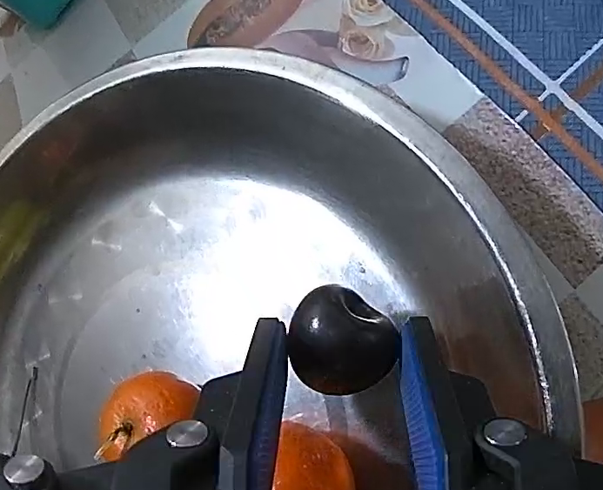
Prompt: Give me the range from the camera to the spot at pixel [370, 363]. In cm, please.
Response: Around 12.0 cm

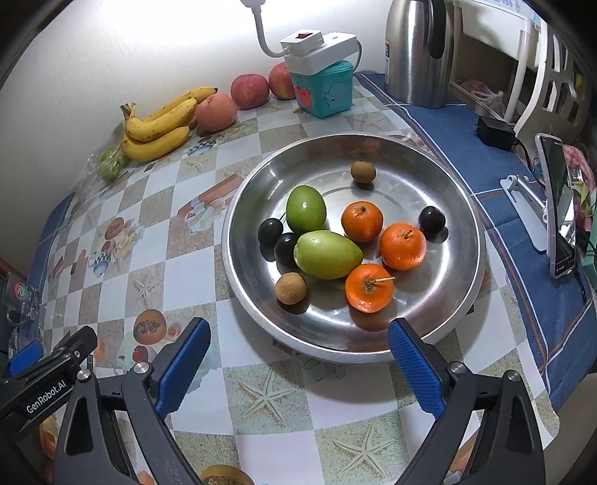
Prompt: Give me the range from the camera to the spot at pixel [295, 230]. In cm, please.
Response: Around 19.5 cm

